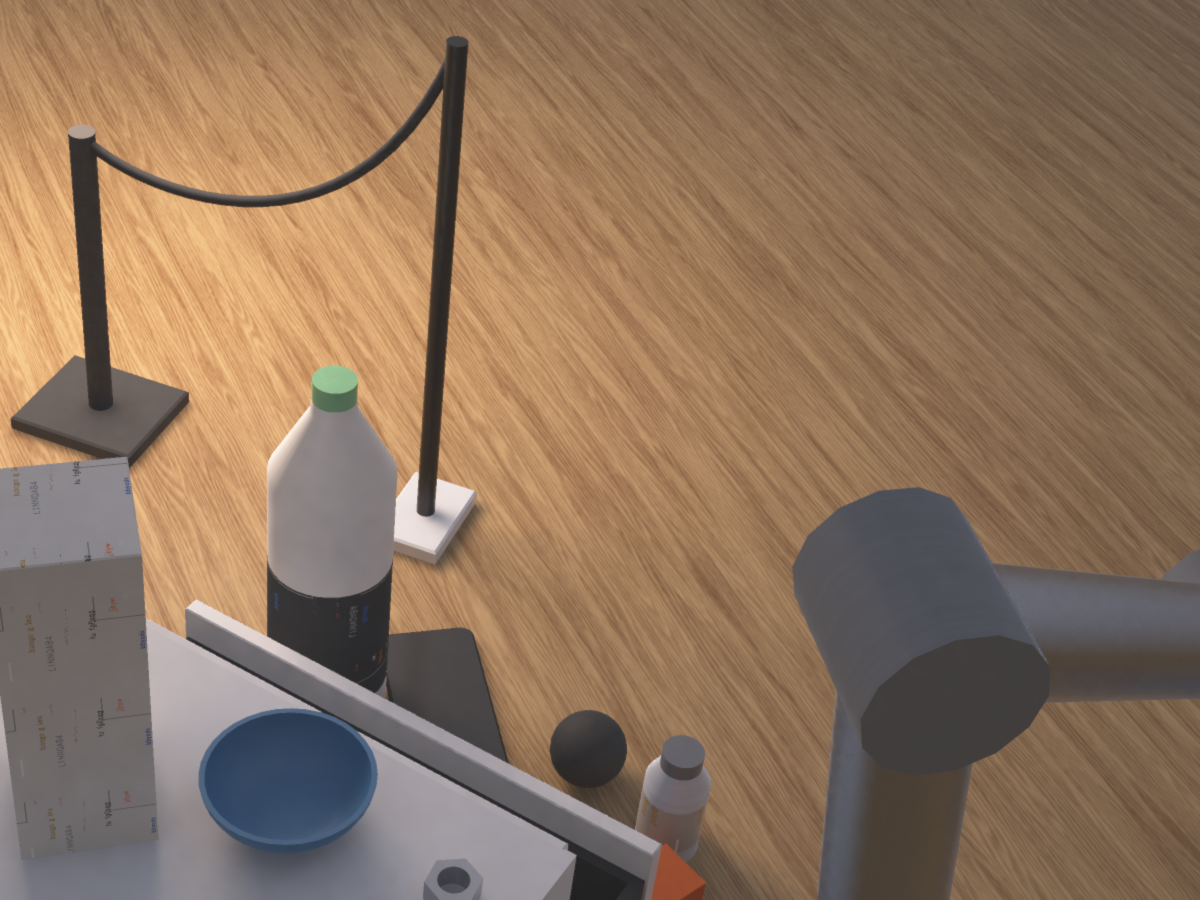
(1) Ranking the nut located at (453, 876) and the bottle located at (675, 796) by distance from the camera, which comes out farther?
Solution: the bottle
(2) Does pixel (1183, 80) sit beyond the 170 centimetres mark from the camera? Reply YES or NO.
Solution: YES
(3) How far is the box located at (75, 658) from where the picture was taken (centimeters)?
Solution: ~89 centimetres
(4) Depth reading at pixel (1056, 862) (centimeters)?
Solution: ~142 centimetres
